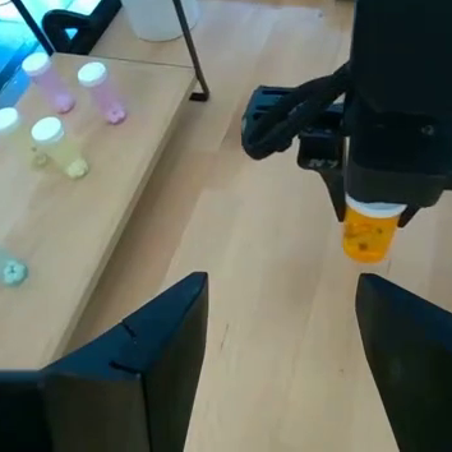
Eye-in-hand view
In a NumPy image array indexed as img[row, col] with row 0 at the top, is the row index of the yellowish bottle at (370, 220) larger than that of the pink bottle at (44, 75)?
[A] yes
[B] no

A

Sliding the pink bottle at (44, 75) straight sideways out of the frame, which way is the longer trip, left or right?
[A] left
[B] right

B

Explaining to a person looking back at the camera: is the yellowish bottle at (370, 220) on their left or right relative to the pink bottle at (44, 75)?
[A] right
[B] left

B

